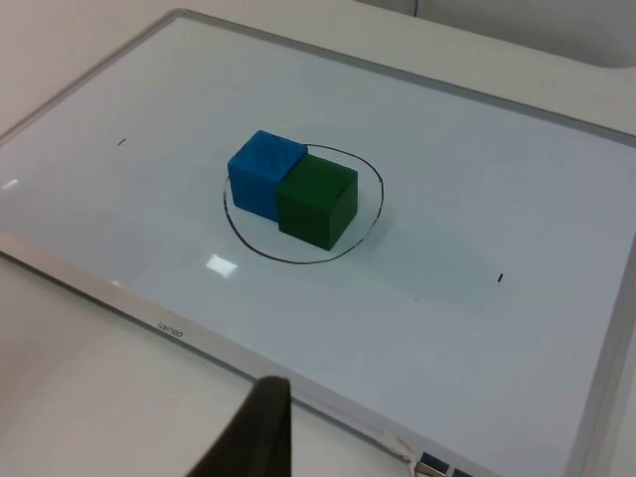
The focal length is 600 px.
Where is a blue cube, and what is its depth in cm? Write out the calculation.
Position in the image: (262, 169)
Opposite edges: (245, 209), (278, 136)
Size in the image = √((278 − 245)² + (209 − 136)²) = 80 px
Actual size ≈ 6.7 cm
Depth = focal length × actual size ÷ size in the image = 600 × 6.7 ÷ 80 = 50.2 cm
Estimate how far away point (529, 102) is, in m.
0.631
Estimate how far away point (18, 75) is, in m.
0.682
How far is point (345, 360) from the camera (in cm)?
42.9
